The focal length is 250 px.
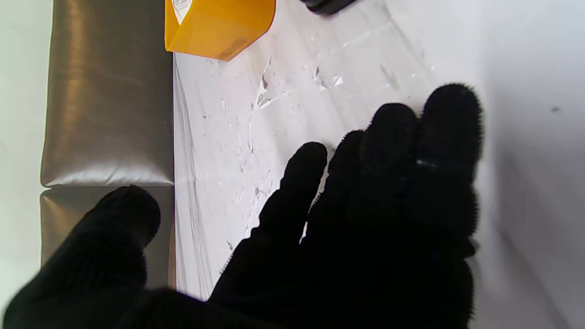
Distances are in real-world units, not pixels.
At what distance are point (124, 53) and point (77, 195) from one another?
0.265 metres

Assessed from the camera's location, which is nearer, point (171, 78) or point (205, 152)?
point (205, 152)

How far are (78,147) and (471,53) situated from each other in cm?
52.9

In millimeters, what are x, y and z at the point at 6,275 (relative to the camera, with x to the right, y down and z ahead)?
(-420, 158, 359)

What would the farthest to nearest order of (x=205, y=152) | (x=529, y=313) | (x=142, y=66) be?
(x=142, y=66) > (x=205, y=152) > (x=529, y=313)

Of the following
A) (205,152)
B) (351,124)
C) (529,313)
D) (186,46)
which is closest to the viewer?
(529,313)

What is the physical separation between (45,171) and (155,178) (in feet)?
0.521

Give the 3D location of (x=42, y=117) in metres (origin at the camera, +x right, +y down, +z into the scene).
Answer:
(-0.389, -0.080, 0.386)

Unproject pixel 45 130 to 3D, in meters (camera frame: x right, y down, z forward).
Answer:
(-0.386, -0.060, 0.388)

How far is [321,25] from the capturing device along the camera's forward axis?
150mm

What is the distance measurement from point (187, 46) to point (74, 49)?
336mm

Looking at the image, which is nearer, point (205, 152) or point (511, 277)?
point (511, 277)

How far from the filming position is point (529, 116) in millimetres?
76

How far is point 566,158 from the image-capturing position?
0.070 meters

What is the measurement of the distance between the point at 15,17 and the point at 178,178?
0.338 m

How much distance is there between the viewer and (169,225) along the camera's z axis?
1.644ft

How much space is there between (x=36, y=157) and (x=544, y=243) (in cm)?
56.4

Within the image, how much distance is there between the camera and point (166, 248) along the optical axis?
50.0 centimetres

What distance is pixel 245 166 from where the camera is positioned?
23.4 cm

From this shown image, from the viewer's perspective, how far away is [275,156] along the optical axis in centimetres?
19.2

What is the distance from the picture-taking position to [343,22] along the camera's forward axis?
13.7 centimetres

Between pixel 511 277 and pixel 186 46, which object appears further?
pixel 186 46

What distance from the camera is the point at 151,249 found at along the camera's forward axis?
1.583ft
